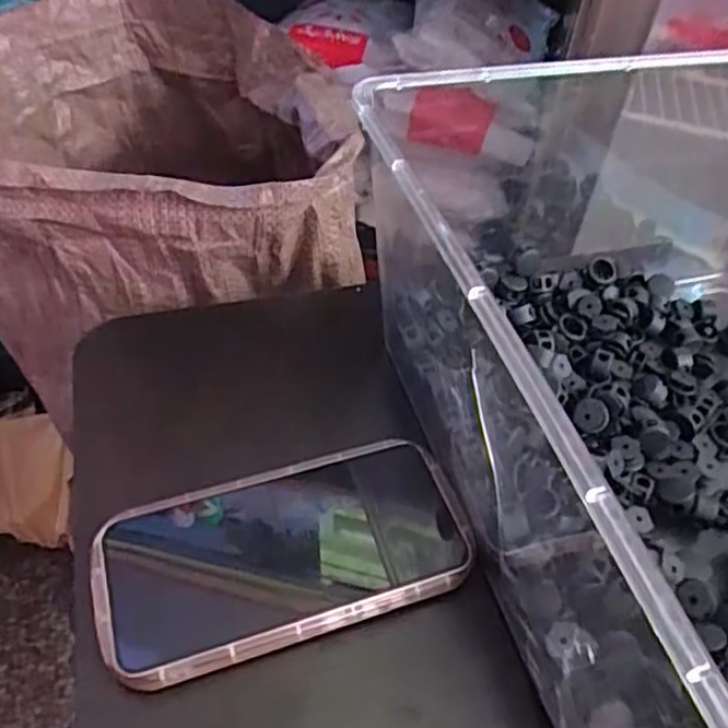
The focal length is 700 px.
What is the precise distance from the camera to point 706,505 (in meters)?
0.326

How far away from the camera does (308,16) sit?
2.860 feet

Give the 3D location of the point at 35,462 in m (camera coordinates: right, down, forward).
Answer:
(-0.466, 0.140, 0.994)

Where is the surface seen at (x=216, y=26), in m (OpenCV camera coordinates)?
(-0.133, -0.305, 0.633)

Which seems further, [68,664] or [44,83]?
[68,664]

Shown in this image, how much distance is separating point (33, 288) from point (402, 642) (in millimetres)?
393

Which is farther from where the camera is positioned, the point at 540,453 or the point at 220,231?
the point at 220,231

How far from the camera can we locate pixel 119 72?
0.700 meters

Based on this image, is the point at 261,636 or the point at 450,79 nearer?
the point at 261,636

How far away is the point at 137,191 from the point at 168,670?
0.287 metres

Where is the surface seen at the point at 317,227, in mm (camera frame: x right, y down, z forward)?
(-30, -89, 459)

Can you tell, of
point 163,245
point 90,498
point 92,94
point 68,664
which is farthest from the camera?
point 68,664

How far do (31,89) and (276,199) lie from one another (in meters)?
0.395

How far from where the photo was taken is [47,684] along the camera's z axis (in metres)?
0.994

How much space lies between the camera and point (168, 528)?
12.48 inches

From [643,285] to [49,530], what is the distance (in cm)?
93.5

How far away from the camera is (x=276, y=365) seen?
40.5 centimetres

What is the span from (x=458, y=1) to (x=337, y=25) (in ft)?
0.498

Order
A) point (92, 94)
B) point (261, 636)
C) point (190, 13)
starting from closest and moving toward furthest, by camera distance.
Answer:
point (261, 636)
point (190, 13)
point (92, 94)

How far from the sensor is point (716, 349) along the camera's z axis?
421 mm

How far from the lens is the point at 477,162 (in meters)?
0.816

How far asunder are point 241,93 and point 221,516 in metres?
0.450

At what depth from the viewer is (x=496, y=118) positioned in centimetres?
75.8
